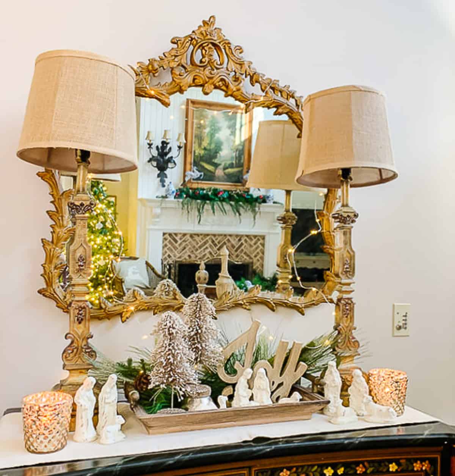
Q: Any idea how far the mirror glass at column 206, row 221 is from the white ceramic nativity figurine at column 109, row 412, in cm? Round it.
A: about 62 centimetres
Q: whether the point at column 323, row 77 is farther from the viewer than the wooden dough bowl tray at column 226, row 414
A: yes
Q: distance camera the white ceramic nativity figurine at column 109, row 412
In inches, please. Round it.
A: about 64 inches
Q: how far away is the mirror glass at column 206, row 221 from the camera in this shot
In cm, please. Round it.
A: about 204 centimetres
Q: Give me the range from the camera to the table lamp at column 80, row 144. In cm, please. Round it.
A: about 162 centimetres
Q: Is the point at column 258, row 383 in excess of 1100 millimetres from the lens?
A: yes
